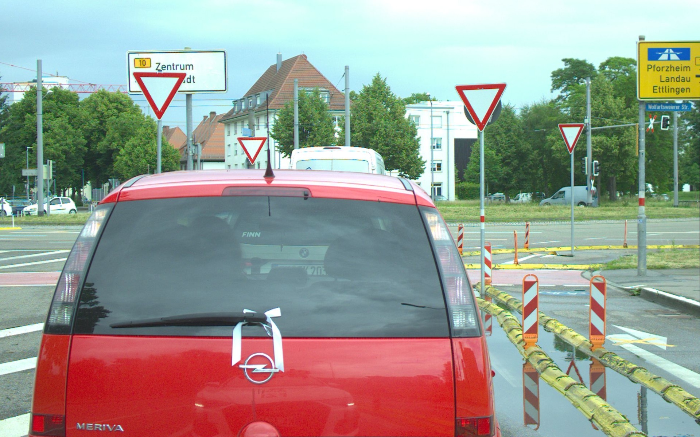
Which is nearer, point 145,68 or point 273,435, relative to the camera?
point 273,435

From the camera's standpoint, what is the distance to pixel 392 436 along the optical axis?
3.93 metres

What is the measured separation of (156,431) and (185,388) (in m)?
0.16

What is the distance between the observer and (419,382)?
3975mm

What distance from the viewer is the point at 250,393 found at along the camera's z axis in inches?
151

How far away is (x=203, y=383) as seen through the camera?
12.8ft

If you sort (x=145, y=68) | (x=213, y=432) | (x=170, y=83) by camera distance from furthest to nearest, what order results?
(x=145, y=68)
(x=170, y=83)
(x=213, y=432)

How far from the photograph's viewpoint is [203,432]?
3.88 meters

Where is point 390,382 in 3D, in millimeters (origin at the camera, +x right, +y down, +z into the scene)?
(135, 528, 3950)

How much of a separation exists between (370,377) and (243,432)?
0.43 meters

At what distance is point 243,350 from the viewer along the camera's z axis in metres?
3.90

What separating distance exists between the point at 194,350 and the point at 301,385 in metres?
0.36

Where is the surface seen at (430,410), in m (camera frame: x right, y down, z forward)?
(0.26, 0.62, 3.95)

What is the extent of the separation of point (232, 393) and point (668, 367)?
830 centimetres

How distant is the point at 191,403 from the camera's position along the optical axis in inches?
152

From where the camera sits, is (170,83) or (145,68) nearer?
(170,83)

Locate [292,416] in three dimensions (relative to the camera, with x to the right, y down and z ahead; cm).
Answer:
(-17, 63, 391)

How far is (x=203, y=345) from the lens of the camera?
3.96m

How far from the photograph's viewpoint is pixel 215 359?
12.8ft

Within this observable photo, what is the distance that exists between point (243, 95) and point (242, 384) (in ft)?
63.7

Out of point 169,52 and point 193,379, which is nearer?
point 193,379

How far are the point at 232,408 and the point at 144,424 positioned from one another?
0.29 meters

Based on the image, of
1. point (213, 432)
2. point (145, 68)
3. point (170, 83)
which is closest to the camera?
point (213, 432)
